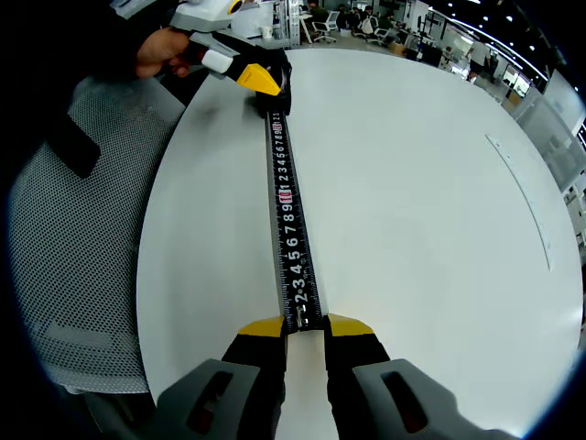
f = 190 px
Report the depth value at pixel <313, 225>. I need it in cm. 15.7 cm, roughly.
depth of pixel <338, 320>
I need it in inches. I'd say 3.8 in.
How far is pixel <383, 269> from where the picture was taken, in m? Its depth is about 0.139 m.
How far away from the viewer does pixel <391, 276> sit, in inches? 5.4 in from the camera.
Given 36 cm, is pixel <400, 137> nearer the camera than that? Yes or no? Yes
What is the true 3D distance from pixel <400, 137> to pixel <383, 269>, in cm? It comes to 17.3 cm.
